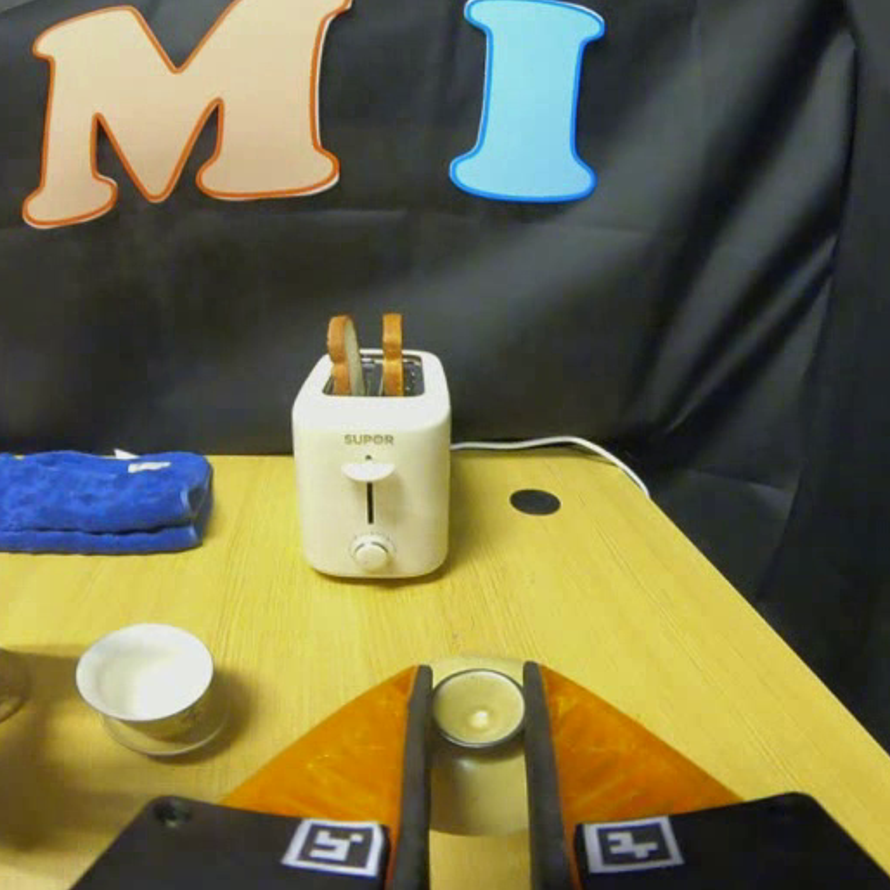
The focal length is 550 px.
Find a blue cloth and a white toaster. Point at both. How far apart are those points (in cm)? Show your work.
Blue cloth: at (68, 503), depth ≈ 45.7 cm
White toaster: at (367, 437), depth ≈ 39.9 cm
Gap in the image plane ≈ 35.4 cm
Depth gap = 45.7 − 39.9 = 5.8 cm
Straight-line distance = √(gap in the image plane² + depth gap²) = √(35.4² + 5.8²) = 35.9 cm
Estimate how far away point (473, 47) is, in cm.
47.9
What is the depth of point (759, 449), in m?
0.697
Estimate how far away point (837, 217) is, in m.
0.578
